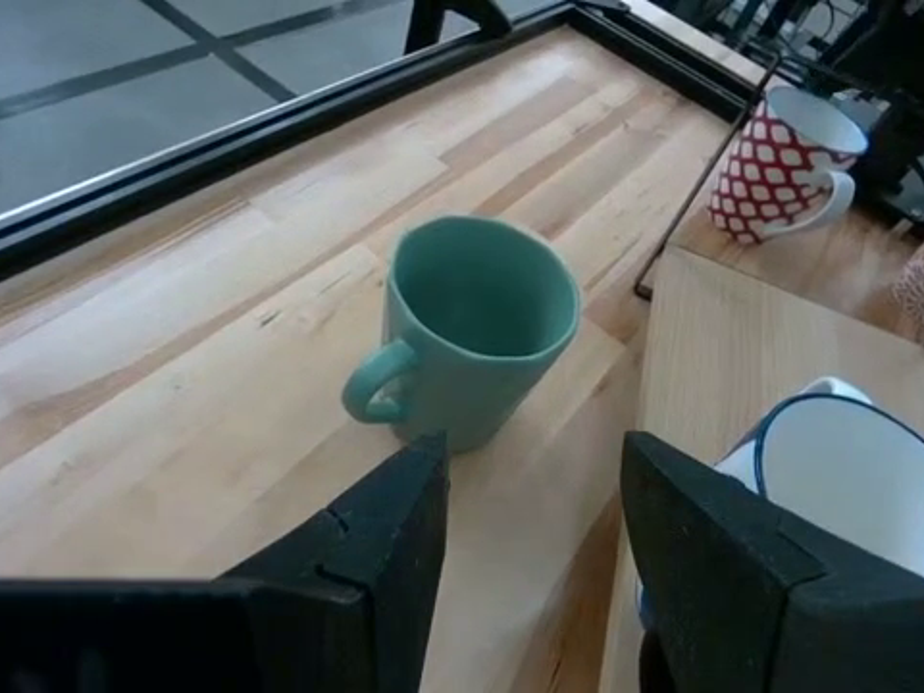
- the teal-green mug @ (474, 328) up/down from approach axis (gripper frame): Down by 5.3 cm
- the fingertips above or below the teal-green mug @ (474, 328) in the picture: Below
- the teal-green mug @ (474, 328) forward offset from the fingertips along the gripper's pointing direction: 24.1 cm
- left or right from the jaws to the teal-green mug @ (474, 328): Left
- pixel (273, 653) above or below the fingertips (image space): Below
